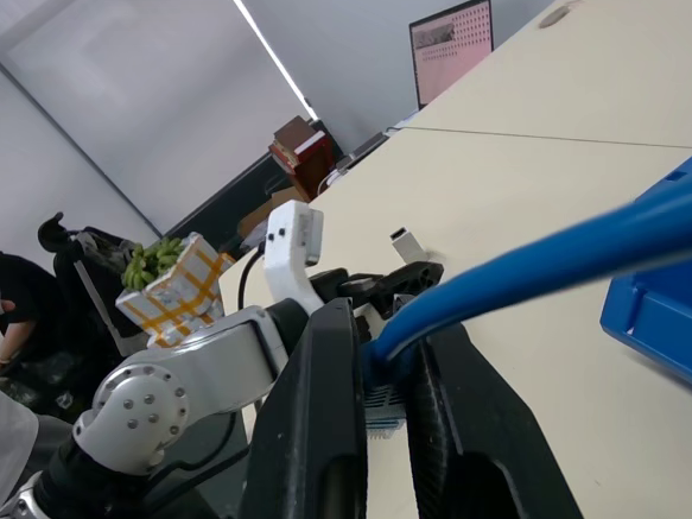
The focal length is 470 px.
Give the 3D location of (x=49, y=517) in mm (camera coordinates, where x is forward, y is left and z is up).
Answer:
(242, 162, -141)

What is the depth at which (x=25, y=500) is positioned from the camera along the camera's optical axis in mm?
246

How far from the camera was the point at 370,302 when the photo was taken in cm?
31.2

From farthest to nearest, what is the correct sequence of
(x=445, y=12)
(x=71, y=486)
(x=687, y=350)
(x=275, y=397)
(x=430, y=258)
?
1. (x=445, y=12)
2. (x=430, y=258)
3. (x=71, y=486)
4. (x=687, y=350)
5. (x=275, y=397)

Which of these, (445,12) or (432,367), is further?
(445,12)

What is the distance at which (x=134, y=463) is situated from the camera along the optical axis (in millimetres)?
250

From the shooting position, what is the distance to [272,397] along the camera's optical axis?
0.222ft

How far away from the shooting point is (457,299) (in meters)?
0.06

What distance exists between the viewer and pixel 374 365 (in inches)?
3.08

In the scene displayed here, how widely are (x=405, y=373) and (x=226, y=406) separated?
0.685ft

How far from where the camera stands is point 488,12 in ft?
2.67

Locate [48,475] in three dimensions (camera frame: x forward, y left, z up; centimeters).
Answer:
(25.3, 17.0, -12.3)

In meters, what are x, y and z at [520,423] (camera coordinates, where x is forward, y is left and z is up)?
(0.063, -0.023, -0.022)

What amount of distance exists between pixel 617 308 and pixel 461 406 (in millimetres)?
175

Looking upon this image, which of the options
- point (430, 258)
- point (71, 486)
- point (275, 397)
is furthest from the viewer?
point (430, 258)

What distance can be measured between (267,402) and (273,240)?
24.4cm

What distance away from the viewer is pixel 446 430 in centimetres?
6.1

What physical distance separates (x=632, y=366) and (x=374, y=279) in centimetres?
15.1

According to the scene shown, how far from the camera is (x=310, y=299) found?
0.932 feet

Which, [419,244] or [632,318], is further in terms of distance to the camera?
[419,244]

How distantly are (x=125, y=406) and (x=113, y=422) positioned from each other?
1.1 cm

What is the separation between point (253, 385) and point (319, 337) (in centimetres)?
20.4

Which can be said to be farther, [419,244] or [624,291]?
[419,244]
